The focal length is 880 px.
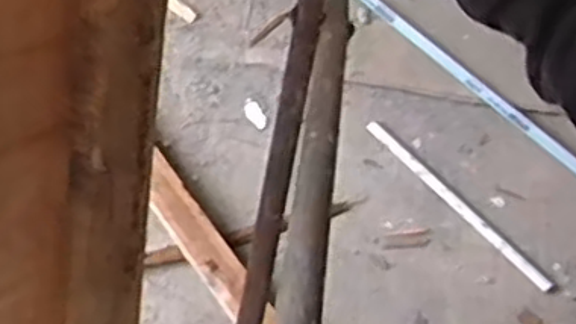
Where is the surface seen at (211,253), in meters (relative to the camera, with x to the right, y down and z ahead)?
(-0.117, 0.140, 1.348)

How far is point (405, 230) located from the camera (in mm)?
1450

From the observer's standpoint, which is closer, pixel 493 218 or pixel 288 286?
pixel 288 286

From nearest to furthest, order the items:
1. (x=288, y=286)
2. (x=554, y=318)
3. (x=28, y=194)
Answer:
(x=288, y=286)
(x=28, y=194)
(x=554, y=318)

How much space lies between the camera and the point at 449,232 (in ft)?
4.742

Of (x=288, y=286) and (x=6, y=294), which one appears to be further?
(x=6, y=294)

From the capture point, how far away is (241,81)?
5.069 ft

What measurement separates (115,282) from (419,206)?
84.1 cm

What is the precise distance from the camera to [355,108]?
1533 millimetres

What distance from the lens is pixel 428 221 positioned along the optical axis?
1.454 meters

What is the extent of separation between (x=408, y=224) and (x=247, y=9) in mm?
485

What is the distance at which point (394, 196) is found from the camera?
1.476m

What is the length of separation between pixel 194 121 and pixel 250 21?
21.8 centimetres

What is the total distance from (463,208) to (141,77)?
926 mm

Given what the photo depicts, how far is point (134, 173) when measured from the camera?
662mm

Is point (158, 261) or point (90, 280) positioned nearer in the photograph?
point (90, 280)

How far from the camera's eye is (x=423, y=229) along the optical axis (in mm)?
1447

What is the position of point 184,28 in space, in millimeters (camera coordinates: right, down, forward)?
(-187, -241, 1578)

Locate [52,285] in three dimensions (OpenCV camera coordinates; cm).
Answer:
(-18.5, 9.7, 68.8)

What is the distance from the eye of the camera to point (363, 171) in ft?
4.901

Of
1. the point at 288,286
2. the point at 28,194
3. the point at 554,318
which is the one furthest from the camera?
the point at 554,318

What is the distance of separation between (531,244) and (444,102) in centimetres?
28.0

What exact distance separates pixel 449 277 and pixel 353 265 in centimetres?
15.5
